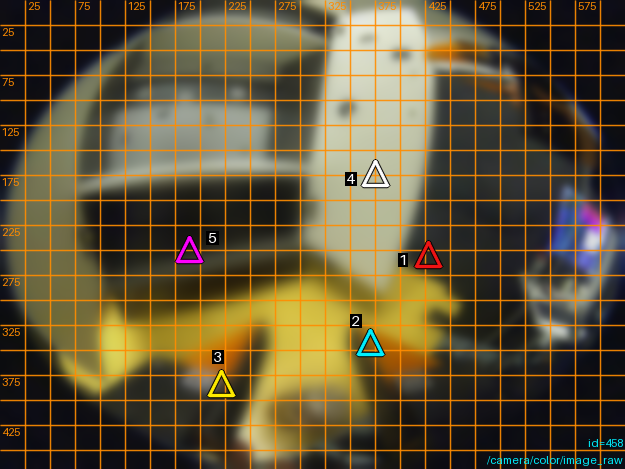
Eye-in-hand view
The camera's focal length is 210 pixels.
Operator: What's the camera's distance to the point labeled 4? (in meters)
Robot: 0.276
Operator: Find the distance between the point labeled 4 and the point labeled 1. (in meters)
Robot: 0.873
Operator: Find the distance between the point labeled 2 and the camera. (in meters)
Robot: 0.112
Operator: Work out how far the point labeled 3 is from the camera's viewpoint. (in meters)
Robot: 0.059
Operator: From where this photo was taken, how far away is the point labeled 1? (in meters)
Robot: 0.952
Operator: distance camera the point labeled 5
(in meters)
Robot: 0.358
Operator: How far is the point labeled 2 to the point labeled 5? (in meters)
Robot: 0.375
